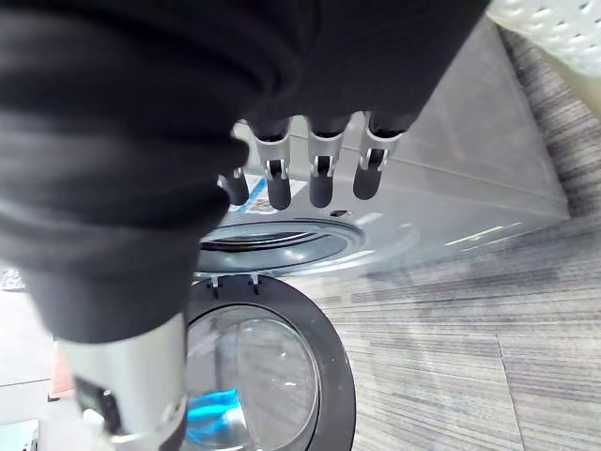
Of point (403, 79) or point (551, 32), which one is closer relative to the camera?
point (403, 79)

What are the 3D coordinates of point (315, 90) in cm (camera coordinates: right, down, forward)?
(0.7, -3.7, 7.5)

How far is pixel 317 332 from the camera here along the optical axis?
0.52 m

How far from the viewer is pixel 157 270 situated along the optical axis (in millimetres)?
65

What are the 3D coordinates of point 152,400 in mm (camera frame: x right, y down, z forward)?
(-37, 44, 82)

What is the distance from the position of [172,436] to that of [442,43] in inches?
5.21

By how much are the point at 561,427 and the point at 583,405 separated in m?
0.06

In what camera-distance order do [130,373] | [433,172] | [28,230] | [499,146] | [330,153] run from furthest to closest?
[499,146] > [433,172] > [330,153] > [130,373] > [28,230]

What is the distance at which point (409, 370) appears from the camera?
79.1 cm

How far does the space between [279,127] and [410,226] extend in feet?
1.17

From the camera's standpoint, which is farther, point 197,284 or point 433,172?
point 197,284

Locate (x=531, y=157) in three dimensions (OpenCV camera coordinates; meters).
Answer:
(0.365, -0.123, 0.442)

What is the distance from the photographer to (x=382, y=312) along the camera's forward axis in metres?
0.88

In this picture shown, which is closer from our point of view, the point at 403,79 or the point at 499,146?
the point at 403,79

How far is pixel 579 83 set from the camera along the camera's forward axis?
0.726 feet

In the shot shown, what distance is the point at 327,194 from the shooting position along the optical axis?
187 millimetres

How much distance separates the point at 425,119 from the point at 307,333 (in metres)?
0.36

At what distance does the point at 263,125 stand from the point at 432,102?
0.31 meters

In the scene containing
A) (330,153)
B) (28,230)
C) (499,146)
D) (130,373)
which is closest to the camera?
(28,230)

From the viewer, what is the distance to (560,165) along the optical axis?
0.48m

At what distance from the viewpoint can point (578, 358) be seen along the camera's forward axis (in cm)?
46.7

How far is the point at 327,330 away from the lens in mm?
524

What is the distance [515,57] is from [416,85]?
2.173 ft
